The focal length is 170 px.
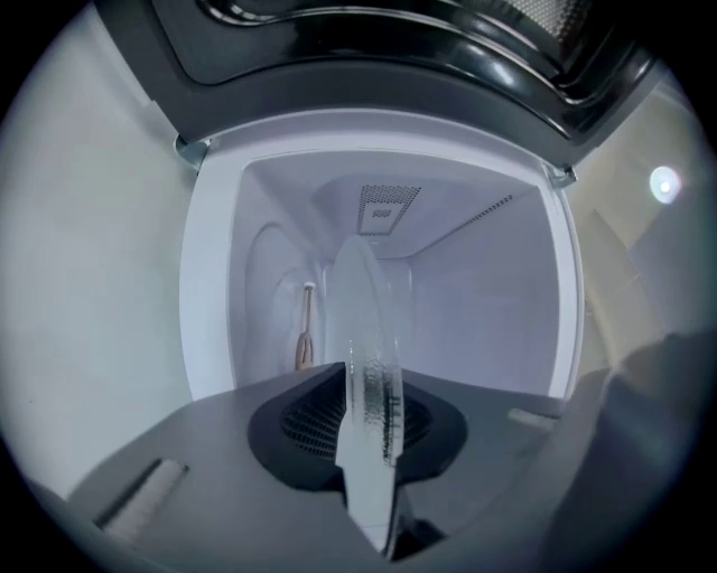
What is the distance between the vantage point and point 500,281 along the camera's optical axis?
0.123 m

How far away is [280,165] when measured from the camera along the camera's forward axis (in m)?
0.075

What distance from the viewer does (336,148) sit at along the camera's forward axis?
0.069 metres

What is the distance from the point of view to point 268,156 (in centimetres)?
6.8

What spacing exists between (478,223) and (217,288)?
8.41 inches

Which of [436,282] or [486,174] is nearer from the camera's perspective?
[486,174]

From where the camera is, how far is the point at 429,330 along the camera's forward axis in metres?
0.271

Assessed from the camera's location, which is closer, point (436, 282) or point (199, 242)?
point (199, 242)

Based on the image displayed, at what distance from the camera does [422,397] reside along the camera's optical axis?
0.061 metres

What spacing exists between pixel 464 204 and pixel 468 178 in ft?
0.133

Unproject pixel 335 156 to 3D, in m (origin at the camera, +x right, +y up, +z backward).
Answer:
(-0.009, 0.066, -0.074)

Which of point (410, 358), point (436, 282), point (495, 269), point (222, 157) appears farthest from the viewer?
point (410, 358)

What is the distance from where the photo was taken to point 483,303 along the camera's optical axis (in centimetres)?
14.6

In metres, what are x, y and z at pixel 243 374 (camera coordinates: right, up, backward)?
(-0.061, -0.050, -0.078)

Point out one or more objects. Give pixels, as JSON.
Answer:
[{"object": "turntable plate", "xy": [362, 326]}]

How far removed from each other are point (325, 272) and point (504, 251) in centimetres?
27.2

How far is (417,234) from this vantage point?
0.221 m

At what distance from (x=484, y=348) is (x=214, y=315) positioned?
222mm
